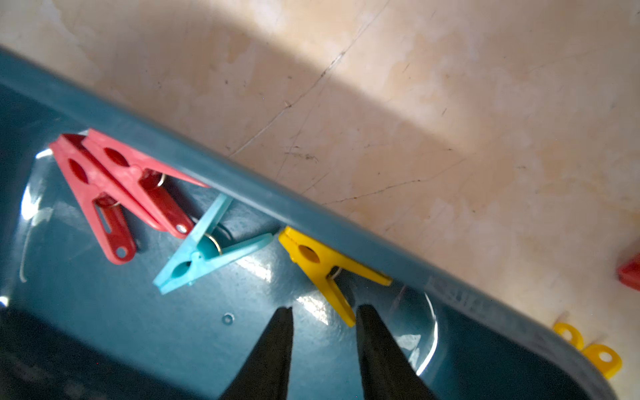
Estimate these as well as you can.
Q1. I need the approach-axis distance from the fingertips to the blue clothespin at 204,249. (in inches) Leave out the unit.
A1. 0.9

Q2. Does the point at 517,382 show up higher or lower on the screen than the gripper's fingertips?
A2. lower

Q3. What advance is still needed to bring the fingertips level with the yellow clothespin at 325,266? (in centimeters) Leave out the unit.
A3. 1.9

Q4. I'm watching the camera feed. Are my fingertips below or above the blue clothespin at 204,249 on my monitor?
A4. below

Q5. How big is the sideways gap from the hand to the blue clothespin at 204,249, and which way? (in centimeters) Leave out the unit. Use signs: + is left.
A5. +5.6

